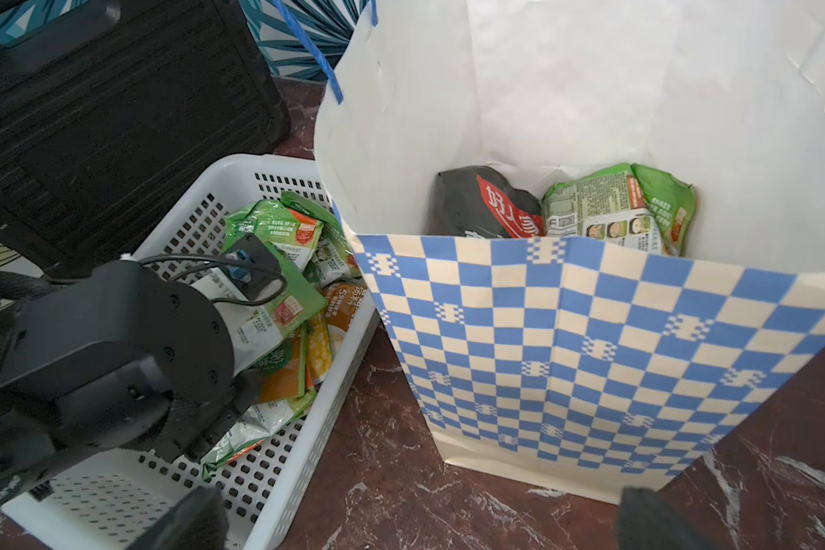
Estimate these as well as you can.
> Swiping the green packet at (290, 229) away from the gripper: right or left, from the camera's view?
A: right
B: left
B: left
> If someone looks at a mirrored copy of this photo, which side, left or right, should they search for the white perforated basket at (113, 495)?
A: left
B: right
B: right
> Which edge of the image, left or right, is the green packet at (290, 229) closer to than the gripper is?
A: left
B: right
A: left
